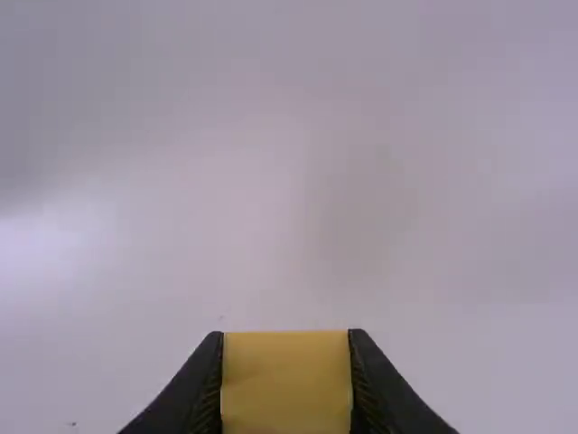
From the camera's viewpoint, the closer of the yellow block seen at (286, 384) and the spot at (303, 99) is the yellow block seen at (286, 384).
The photo places the spot at (313, 405) at a depth of 7.9 centimeters.
The actual distance between the spot at (364, 224) and the yellow block seen at (286, 384) is close to 12.0 centimeters.
Measured from the camera, the spot at (40, 346) is 22.6 centimeters away.
